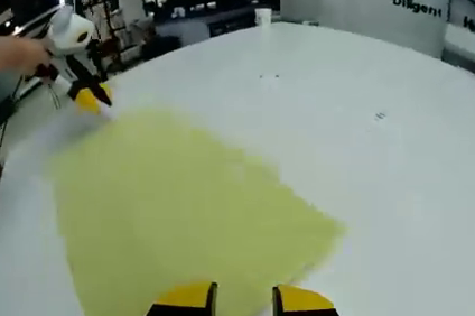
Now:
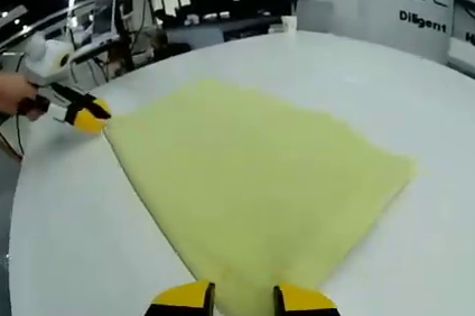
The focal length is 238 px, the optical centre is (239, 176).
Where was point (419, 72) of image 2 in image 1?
[398, 69]
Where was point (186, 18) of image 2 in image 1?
[173, 11]
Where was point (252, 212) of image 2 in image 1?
[121, 280]
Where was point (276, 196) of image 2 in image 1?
[144, 266]
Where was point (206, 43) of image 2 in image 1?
[191, 38]
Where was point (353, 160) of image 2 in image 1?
[239, 224]
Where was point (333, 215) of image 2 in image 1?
hidden
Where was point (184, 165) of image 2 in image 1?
[89, 219]
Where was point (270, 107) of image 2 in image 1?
[185, 142]
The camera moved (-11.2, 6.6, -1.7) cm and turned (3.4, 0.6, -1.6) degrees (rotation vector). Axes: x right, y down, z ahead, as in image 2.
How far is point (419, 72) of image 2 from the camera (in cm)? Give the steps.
Same point in image 1: (398, 69)
Lens distortion: too large to triangulate
Estimated depth: about 45.8 cm
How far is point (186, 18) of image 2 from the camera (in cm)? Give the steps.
Same point in image 1: (173, 11)
Lens distortion: too large to triangulate
Estimated depth: about 226.0 cm
